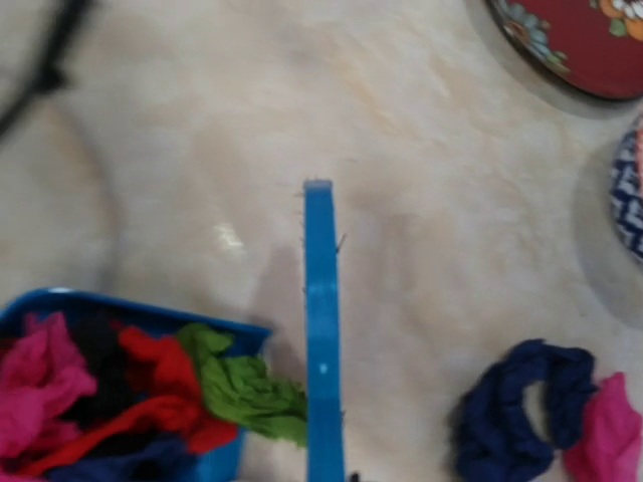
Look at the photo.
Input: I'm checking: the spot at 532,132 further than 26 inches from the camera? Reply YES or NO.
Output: NO
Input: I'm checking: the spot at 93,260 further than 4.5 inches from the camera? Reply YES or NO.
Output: YES
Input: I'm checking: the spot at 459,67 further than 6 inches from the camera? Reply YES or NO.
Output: YES
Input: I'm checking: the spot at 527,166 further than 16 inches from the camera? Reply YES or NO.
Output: NO
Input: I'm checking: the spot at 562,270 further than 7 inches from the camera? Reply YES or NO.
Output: YES
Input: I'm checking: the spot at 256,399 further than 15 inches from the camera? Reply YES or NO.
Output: NO
